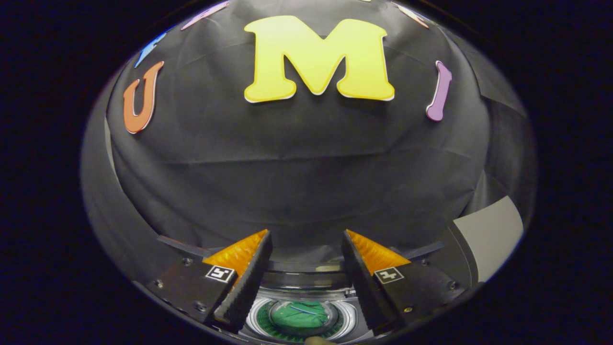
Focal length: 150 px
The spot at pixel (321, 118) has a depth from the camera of 347 millimeters.
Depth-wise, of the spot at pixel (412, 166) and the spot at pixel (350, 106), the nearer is the spot at pixel (350, 106).
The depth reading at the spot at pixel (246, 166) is 399 millimeters.
